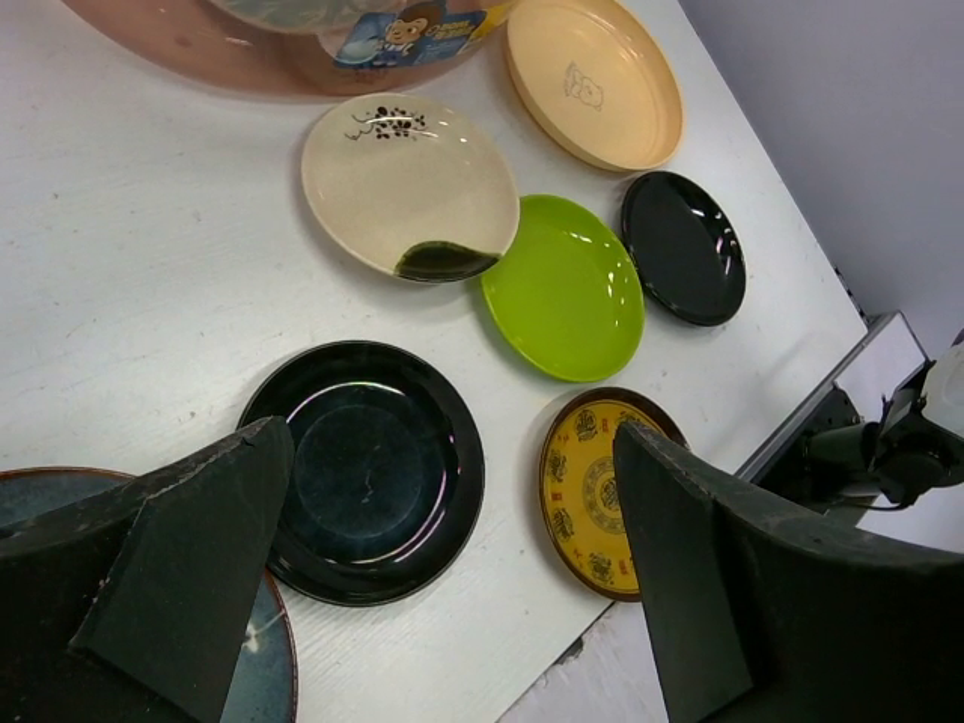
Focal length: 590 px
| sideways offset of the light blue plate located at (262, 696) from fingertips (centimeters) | left by 9.5 |
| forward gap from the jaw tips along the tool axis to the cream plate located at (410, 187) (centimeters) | 28.3 |
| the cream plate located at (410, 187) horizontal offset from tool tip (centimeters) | left by 4.0 |
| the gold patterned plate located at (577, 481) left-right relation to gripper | right |
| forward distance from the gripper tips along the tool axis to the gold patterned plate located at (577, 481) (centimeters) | 12.4 |
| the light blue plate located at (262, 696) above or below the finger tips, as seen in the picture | below |
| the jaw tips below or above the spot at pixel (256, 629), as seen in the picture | above |
